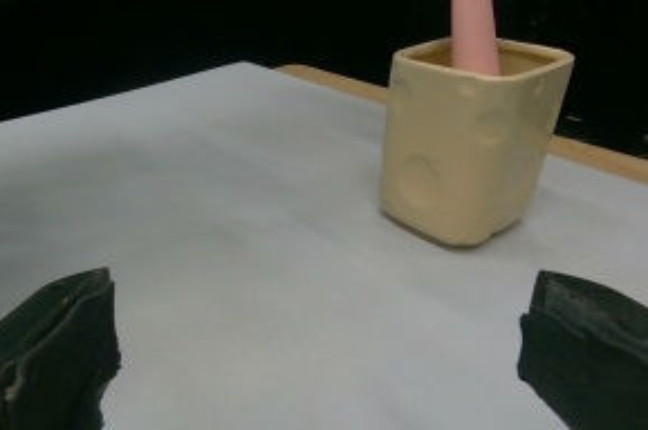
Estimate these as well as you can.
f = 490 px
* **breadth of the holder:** 0.098 m
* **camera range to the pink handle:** 0.281 m
